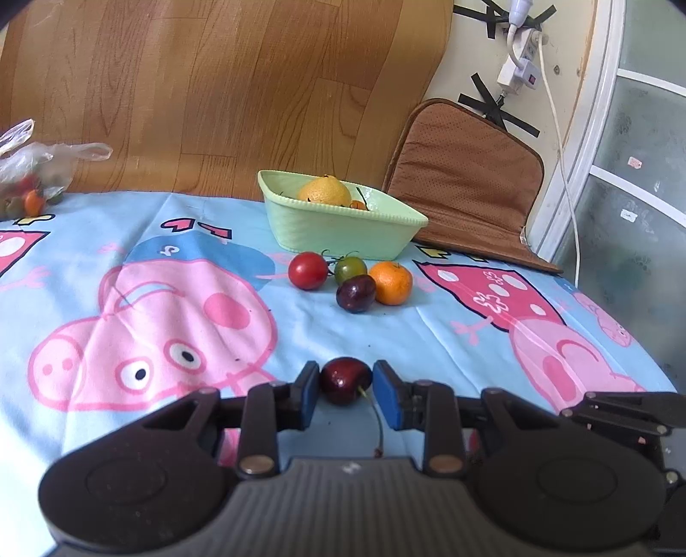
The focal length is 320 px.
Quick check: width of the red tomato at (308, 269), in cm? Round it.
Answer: 3 cm.
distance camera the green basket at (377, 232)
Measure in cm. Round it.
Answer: 30 cm.
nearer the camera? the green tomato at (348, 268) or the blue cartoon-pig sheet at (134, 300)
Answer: The blue cartoon-pig sheet.
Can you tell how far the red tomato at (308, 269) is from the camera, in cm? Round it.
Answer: 23 cm.
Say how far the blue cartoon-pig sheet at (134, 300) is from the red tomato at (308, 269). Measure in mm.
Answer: 127 mm.
